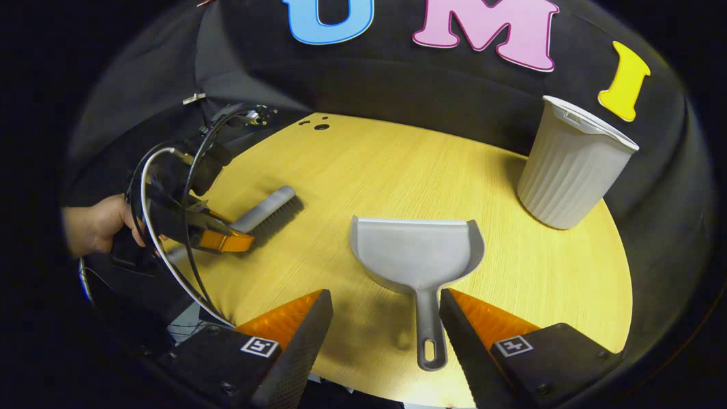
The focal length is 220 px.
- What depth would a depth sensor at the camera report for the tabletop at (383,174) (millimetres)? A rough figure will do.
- About 442 millimetres from the camera.
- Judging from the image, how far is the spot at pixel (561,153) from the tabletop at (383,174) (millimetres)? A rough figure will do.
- 342 millimetres or so.
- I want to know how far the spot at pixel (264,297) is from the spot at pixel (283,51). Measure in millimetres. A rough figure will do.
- Roughly 837 millimetres in a straight line.
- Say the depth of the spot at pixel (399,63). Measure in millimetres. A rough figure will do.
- About 503 millimetres from the camera.
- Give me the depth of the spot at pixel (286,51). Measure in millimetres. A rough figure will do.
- I'd say 560 millimetres.
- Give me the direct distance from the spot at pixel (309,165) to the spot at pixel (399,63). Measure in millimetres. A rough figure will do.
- My estimate is 421 millimetres.
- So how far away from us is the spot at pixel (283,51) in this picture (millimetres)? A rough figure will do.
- It's about 562 millimetres away.
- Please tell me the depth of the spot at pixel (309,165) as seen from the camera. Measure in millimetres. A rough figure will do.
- Depth: 486 millimetres.
